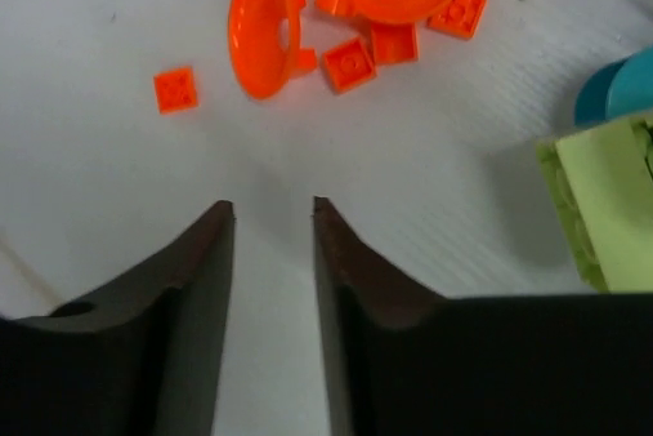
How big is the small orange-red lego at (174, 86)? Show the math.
Real size: about 1.6 cm
Edges: (171, 71), (180, 110)
Apparent size = sqrt((180 - 171)^2 + (110 - 71)^2) = 40 px
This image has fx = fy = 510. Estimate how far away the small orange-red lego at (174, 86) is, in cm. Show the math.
Depth = focal length * real size / apparent size = 510 * 1.6 / 40 = 20.4 cm
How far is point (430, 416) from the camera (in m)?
0.035
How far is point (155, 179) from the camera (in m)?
0.212
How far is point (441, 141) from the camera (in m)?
0.186
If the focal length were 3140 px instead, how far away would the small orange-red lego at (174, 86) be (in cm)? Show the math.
Depth = focal length * real size / apparent size = 3140 * 1.6 / 40 = 125.6 cm
